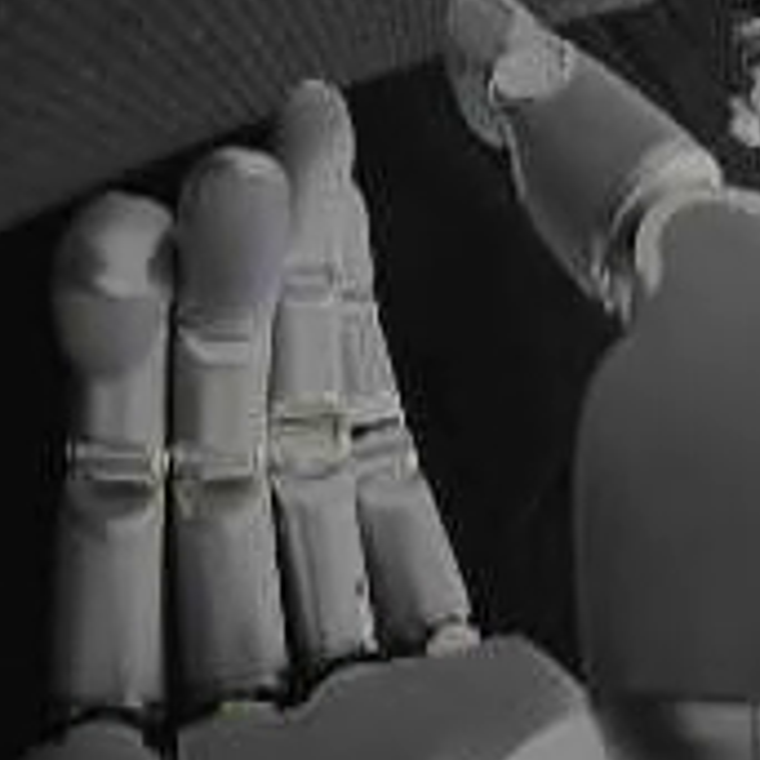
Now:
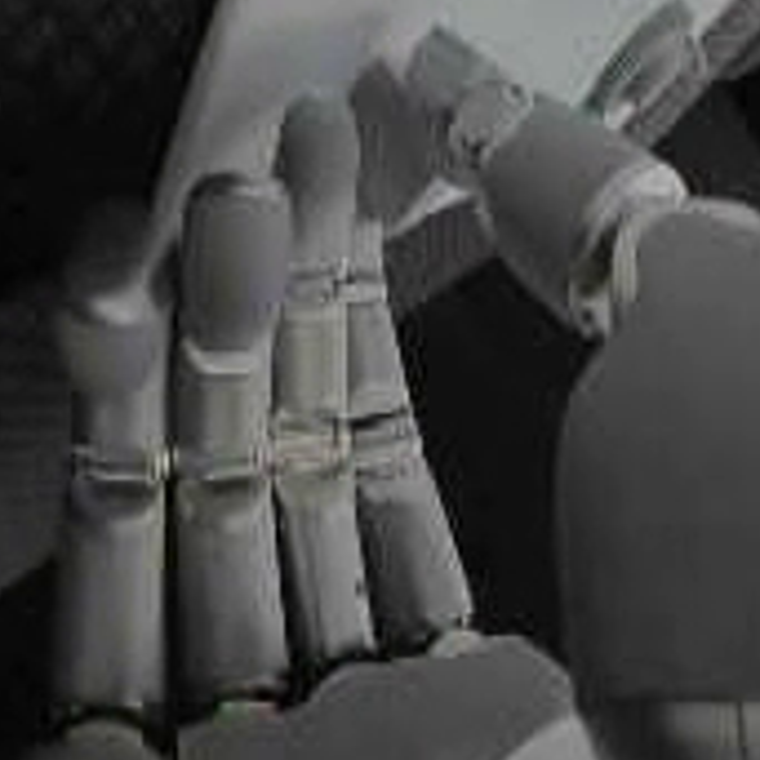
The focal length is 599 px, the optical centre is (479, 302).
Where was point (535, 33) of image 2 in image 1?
out of view
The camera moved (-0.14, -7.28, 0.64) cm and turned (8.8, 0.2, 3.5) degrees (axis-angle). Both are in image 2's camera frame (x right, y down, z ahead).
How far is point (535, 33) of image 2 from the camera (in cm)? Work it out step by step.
In image 1: out of view, so can't triangulate
Estimated depth ≈ 17.0 cm
